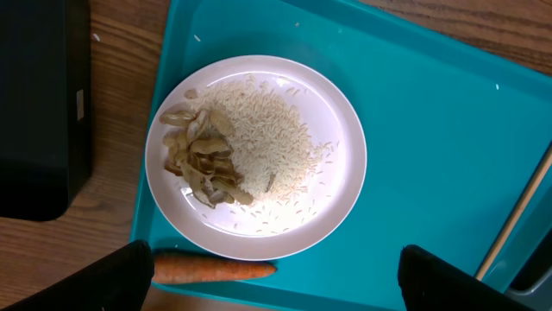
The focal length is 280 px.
Would you be wrong to say the tray at <453, 106> is in neither the centre nor the right of the picture? Format: JSON Answer: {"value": "yes"}
Were the tray at <453, 106> exchanged with an item placed at the very middle of the picture, in which direction, right or left, would the tray at <453, 106> be carried? Format: JSON Answer: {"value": "left"}
